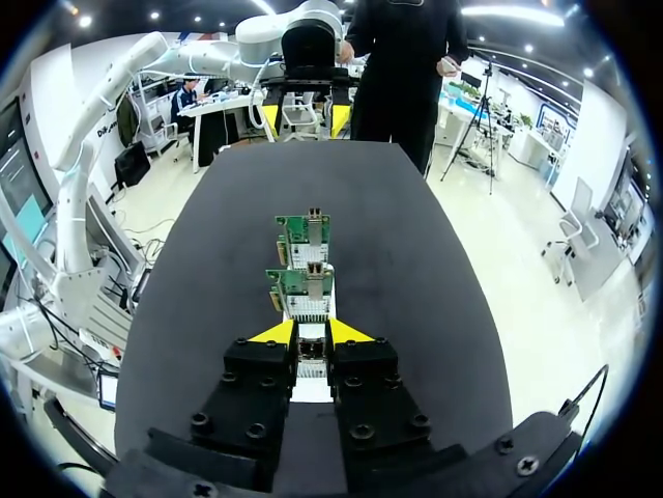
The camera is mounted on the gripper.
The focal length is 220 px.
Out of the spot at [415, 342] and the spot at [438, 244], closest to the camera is the spot at [415, 342].
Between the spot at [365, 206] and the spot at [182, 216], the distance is 18.0 inches.
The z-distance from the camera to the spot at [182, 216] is 19.2 inches.
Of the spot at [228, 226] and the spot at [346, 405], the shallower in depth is the spot at [346, 405].
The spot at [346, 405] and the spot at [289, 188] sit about 20.5 inches from each other.
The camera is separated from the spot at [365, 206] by 18.9 inches.
